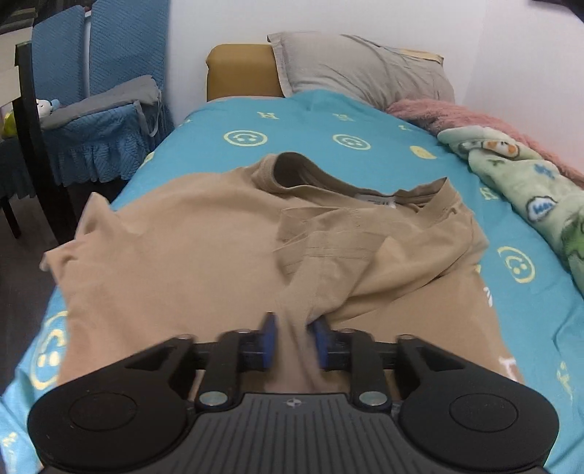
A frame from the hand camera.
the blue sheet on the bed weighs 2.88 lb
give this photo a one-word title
laundry
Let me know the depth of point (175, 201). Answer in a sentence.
The camera's distance to point (175, 201) comes out to 245 mm.
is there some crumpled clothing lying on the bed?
yes, a brownish garment
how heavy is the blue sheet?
2.88 lb
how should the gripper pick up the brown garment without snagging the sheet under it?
pinch a raised fold gently and lift
